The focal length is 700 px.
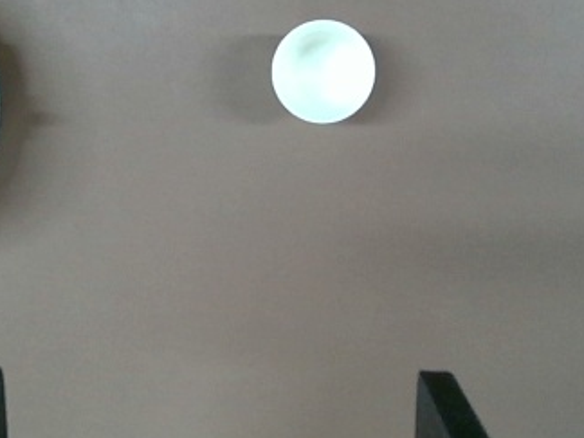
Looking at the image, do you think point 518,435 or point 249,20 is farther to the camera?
point 518,435

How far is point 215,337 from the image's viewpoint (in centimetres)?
65.4

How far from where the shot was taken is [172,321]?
2.136 feet

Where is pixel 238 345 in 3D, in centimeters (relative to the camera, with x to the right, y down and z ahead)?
(-5.0, 11.4, 65.5)

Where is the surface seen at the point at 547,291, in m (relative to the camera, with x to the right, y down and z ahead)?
(0.225, 0.062, 0.639)

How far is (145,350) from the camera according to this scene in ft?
2.16

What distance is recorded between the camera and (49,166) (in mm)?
619

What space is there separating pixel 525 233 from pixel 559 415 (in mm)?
173

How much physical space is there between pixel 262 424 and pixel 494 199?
0.30m

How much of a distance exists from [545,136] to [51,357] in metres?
0.49

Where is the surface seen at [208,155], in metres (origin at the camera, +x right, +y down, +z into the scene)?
(-0.075, -0.056, 0.615)

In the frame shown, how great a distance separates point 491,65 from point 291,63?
0.612ft

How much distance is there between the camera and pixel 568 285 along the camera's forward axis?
63.8 centimetres

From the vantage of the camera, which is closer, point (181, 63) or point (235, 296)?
point (181, 63)

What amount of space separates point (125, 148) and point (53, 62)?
0.327ft

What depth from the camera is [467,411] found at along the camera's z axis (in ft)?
0.44

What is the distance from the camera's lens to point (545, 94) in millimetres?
599

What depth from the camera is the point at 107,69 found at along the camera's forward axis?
59.8 cm

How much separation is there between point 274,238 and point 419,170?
141 mm

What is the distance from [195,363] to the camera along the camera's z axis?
2.165ft

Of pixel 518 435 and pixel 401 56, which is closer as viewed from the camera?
pixel 401 56
